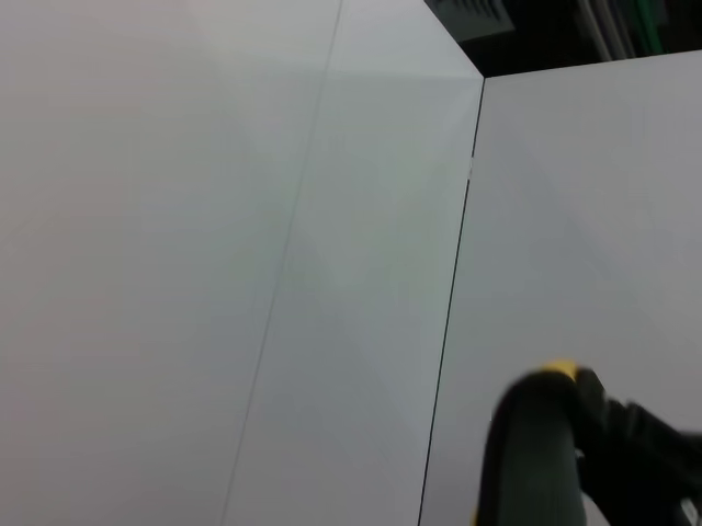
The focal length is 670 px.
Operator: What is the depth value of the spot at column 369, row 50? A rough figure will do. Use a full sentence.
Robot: The spot at column 369, row 50 has a depth from the camera of 94 cm.
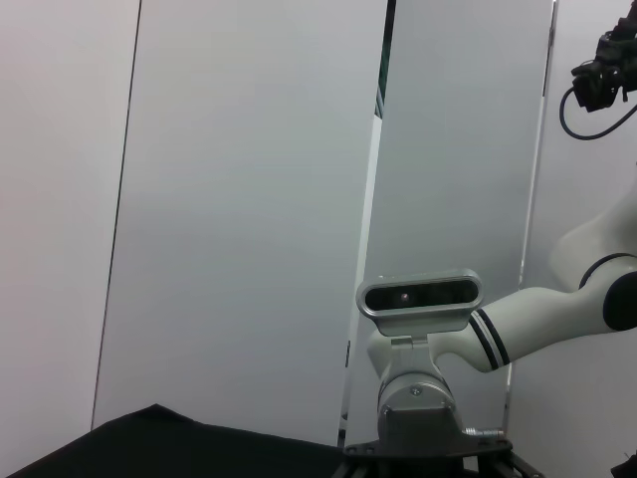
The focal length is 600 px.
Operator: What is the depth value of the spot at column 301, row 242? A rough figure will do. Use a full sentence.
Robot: The spot at column 301, row 242 has a depth from the camera of 99 cm.
